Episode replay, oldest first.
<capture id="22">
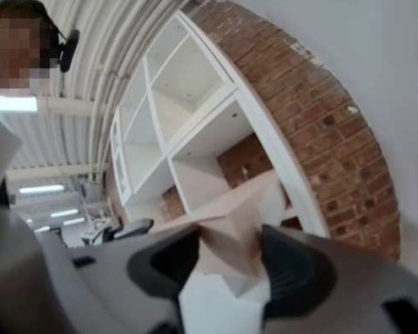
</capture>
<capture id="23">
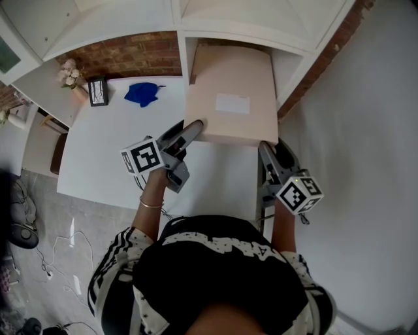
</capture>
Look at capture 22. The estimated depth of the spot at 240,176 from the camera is five hundred sixty-eight millimetres.
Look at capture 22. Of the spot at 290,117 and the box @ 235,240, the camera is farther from the spot at 290,117.
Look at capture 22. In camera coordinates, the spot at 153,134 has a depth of seven hundred sixty millimetres.
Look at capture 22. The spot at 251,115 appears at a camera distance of two hundred seven millimetres.
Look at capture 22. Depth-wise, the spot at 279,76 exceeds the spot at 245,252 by three hundred thirty-four millimetres.
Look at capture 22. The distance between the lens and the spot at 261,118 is one hundred ninety-five millimetres.
